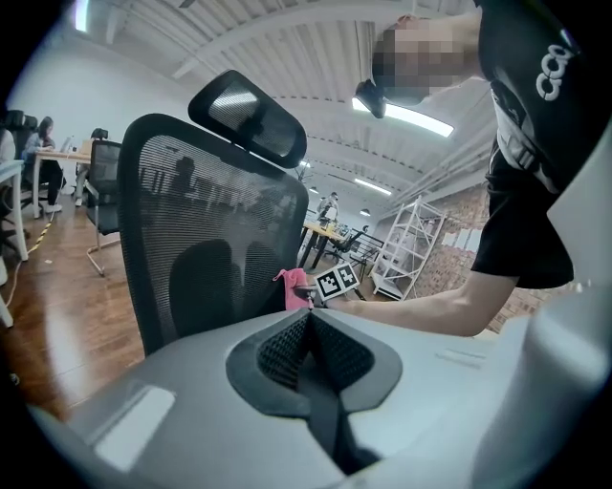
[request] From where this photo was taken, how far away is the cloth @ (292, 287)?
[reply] ~1.5 ft
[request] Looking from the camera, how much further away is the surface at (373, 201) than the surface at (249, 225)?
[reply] ~13.3 ft
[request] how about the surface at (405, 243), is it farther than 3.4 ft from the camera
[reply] Yes
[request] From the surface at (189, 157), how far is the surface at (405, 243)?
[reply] ~10.1 ft
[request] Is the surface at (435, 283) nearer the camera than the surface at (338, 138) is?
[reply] Yes
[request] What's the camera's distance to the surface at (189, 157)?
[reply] ~0.7 ft
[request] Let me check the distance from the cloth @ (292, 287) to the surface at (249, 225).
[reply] ~0.8 ft
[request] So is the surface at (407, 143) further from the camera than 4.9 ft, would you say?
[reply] Yes
